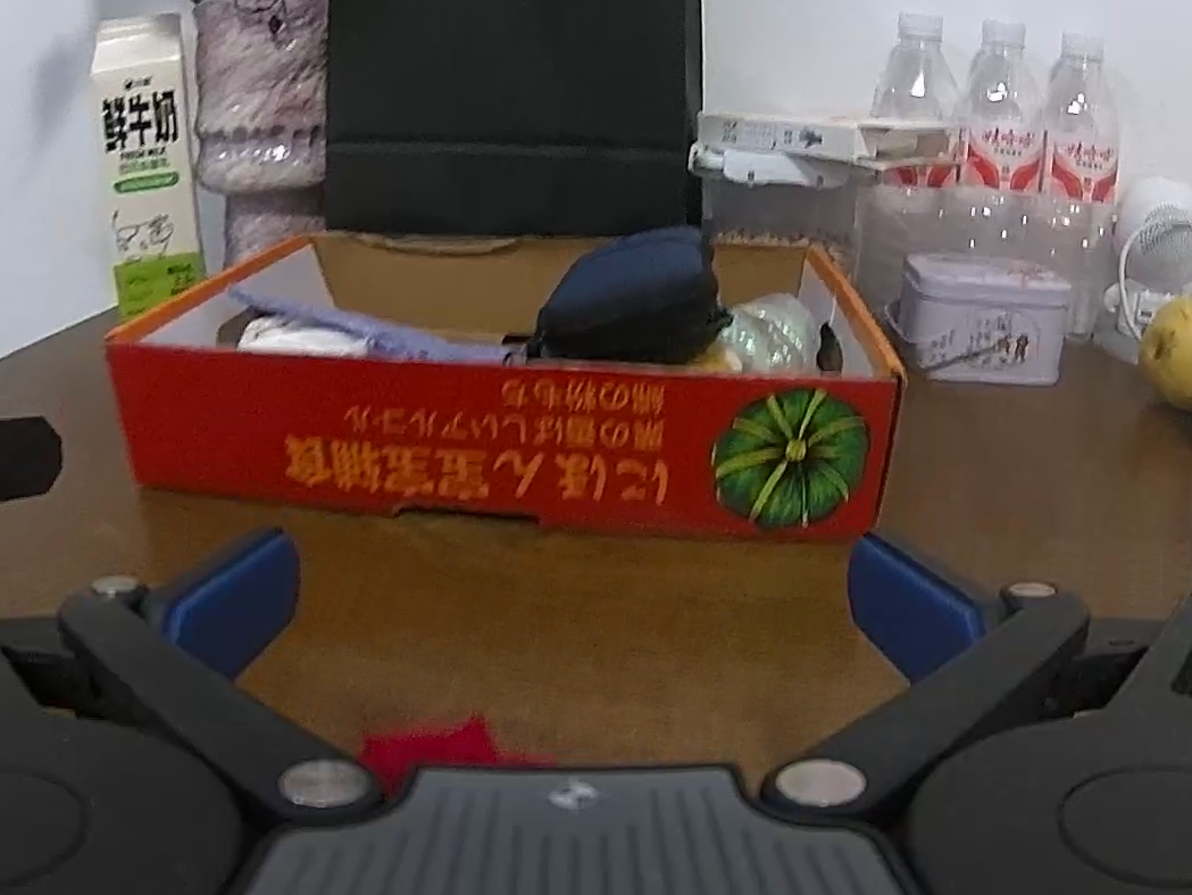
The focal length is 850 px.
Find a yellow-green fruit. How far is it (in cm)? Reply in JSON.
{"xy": [1183, 344], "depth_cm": 39.8}
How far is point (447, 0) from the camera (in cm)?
51.6
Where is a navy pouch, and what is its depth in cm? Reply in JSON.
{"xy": [640, 298], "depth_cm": 30.7}
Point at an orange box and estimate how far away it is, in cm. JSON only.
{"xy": [596, 447], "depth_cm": 30.9}
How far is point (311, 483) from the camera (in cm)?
33.1
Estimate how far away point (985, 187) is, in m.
0.52
